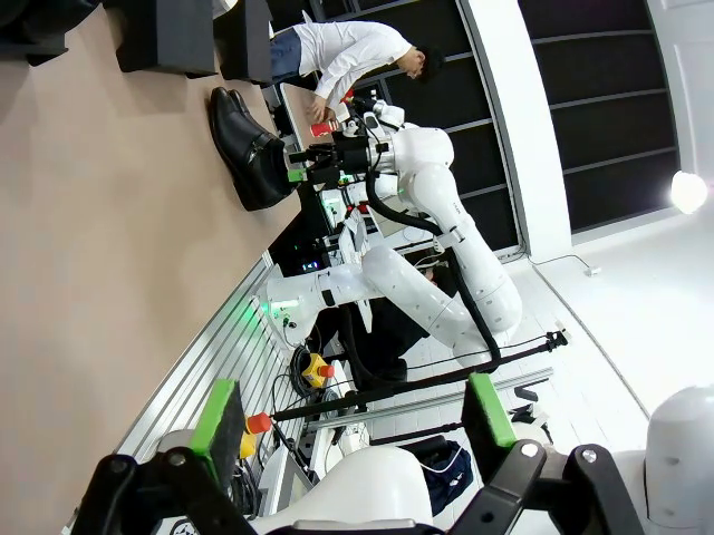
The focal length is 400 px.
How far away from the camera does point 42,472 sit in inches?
9.02

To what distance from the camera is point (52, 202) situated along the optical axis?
319 millimetres

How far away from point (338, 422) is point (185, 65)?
97.5 centimetres

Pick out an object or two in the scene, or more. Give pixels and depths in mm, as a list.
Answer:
- table (102,246): 384 mm

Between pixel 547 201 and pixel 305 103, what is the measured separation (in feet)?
8.569

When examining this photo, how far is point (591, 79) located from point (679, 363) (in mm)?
2757

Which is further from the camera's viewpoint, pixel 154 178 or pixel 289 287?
pixel 289 287

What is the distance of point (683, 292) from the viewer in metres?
2.538

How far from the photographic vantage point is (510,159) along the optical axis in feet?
11.996

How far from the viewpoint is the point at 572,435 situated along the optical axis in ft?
6.824

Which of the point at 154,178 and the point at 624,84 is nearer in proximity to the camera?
the point at 154,178

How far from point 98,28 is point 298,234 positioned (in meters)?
1.707

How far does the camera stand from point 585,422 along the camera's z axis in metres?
2.109

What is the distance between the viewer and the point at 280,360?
1.084 meters

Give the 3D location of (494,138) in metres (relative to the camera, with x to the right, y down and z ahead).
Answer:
(1.412, -1.375, 3.806)

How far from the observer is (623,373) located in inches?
89.12

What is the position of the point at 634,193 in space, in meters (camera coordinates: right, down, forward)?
(2.941, -0.850, 3.518)

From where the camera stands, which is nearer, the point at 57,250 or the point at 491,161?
the point at 57,250
